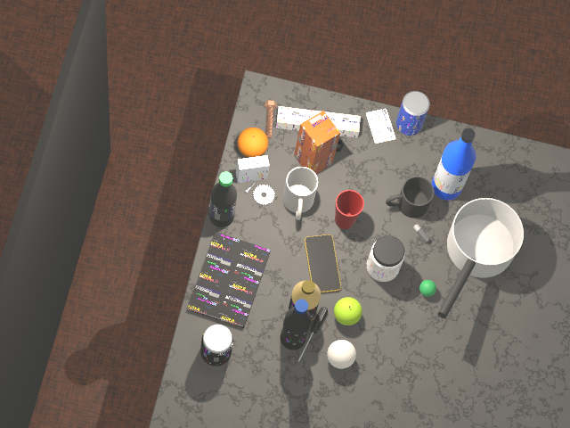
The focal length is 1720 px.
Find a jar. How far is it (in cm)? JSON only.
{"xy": [216, 345], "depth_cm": 389.3}
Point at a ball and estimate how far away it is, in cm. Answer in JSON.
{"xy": [341, 354], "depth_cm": 395.3}
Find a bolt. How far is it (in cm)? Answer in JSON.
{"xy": [270, 117], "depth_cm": 421.5}
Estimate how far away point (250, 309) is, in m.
4.045
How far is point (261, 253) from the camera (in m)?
4.084
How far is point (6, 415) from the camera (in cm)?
418.7
